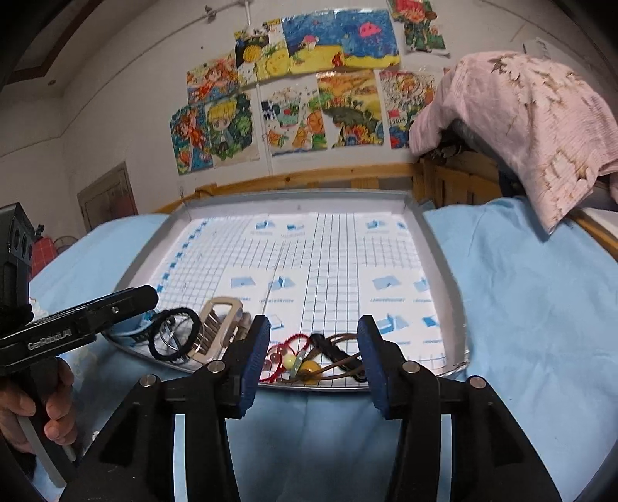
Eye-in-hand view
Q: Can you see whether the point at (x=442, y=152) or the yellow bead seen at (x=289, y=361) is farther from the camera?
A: the point at (x=442, y=152)
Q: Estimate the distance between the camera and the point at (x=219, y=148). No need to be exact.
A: approximately 103 cm
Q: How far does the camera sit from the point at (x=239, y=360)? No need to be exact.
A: approximately 8 cm
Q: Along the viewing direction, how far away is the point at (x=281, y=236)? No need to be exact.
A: approximately 30 cm
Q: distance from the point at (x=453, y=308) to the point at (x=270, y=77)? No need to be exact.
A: approximately 115 cm
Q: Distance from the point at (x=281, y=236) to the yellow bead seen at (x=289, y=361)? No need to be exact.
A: approximately 17 cm
